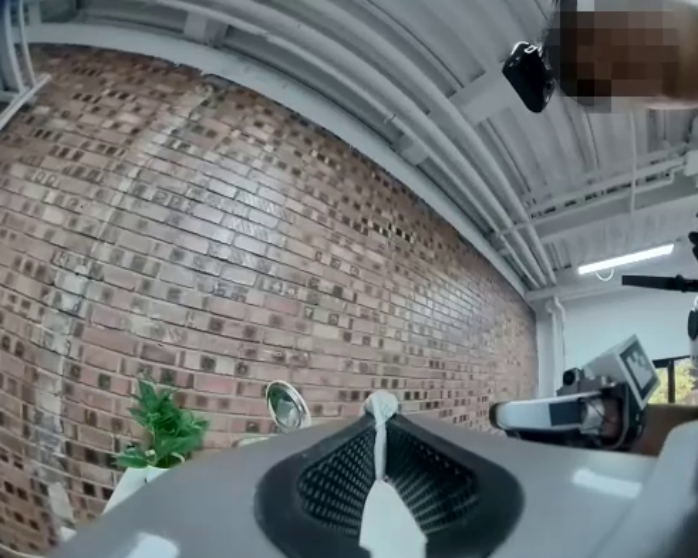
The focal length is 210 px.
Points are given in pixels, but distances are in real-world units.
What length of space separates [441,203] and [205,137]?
5.241 feet

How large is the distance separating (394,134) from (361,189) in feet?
2.834

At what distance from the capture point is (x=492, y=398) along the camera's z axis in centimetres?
141.5

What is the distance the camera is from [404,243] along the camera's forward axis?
4.011 feet

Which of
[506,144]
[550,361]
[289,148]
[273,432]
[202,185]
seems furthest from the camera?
[550,361]

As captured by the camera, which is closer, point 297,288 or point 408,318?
point 297,288

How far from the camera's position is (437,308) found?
124.6 centimetres

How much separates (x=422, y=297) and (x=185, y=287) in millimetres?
1118

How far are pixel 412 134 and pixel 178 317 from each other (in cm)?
147.6

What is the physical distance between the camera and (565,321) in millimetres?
2280

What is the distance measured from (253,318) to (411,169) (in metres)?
1.473

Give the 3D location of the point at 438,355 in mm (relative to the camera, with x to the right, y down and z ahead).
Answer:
(527, 451, 1144)

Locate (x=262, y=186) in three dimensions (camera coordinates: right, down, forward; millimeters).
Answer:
(-355, -379, 833)

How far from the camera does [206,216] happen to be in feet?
2.266

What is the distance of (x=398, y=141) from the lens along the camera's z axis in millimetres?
1545

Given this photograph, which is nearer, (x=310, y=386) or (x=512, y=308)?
(x=310, y=386)

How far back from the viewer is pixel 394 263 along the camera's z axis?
44.65 inches

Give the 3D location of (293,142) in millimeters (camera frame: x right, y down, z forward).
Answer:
(-279, -672, 974)

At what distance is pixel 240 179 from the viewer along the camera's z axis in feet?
2.594

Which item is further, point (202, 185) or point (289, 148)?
point (289, 148)

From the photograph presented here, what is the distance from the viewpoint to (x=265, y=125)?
0.910m

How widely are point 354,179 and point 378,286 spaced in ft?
1.971

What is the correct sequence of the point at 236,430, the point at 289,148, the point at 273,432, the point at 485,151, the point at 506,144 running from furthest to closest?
the point at 506,144 > the point at 485,151 > the point at 289,148 > the point at 273,432 > the point at 236,430
